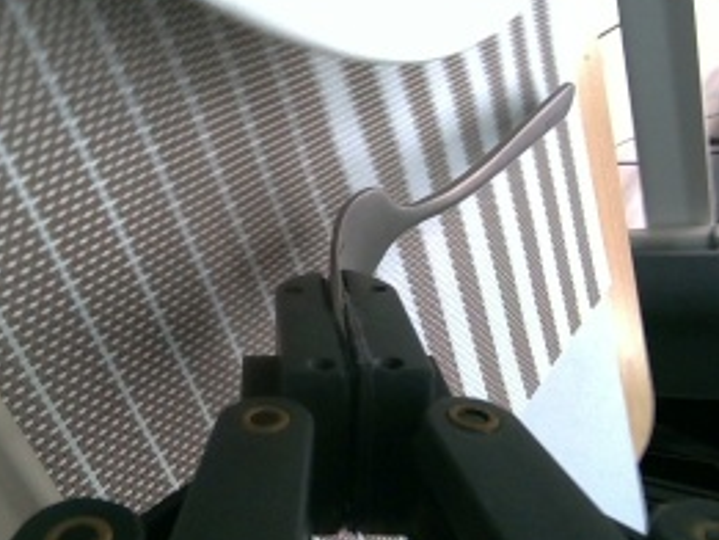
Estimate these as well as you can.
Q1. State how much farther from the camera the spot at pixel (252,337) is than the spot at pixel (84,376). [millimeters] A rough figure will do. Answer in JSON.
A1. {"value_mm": 24}

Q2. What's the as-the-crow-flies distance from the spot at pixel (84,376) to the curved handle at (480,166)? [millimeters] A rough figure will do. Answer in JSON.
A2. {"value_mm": 128}

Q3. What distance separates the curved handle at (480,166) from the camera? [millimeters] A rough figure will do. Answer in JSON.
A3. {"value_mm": 183}

